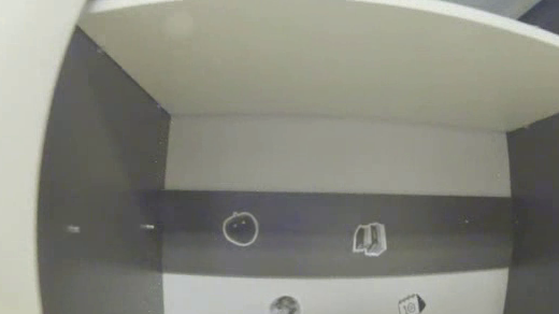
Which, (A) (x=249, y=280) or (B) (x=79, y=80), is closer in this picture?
(B) (x=79, y=80)

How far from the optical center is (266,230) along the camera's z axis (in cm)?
41.1

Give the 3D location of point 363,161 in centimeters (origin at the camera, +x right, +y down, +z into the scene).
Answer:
(11.0, 0.6, 44.0)

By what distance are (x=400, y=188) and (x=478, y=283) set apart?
0.20 m

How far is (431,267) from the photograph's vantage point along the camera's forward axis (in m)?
0.41

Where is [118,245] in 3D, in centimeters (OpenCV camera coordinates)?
(-14.7, 8.8, 27.9)

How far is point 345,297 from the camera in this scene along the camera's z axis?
1.297 feet

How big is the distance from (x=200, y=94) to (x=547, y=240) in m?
0.48

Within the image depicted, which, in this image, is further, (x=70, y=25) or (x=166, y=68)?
(x=166, y=68)

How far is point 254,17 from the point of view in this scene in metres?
0.24

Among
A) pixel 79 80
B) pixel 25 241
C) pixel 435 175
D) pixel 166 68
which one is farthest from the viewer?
pixel 435 175

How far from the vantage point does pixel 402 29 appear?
242mm

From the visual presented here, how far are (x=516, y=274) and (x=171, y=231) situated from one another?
48.9cm

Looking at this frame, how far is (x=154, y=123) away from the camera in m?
0.38

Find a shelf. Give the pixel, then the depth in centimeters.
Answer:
(342, 42), 27.1 centimeters

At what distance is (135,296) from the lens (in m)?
0.30

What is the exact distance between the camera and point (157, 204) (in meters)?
0.39

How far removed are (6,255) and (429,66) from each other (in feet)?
1.18
